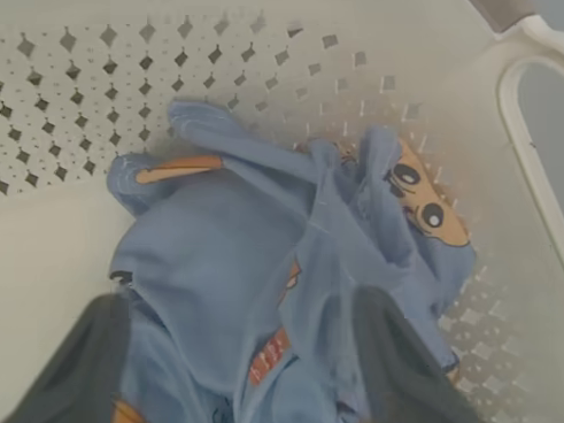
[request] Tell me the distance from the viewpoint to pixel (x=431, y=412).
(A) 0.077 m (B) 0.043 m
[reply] (A)
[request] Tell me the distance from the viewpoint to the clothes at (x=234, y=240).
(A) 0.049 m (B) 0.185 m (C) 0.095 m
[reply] (B)
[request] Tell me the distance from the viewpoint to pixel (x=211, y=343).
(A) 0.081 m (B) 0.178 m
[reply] (B)
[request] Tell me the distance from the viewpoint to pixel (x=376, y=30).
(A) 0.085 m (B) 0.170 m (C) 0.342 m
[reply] (B)
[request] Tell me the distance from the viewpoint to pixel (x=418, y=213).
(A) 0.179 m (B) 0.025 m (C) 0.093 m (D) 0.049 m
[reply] (A)
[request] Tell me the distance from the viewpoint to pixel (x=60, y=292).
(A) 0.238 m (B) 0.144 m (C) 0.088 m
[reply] (A)
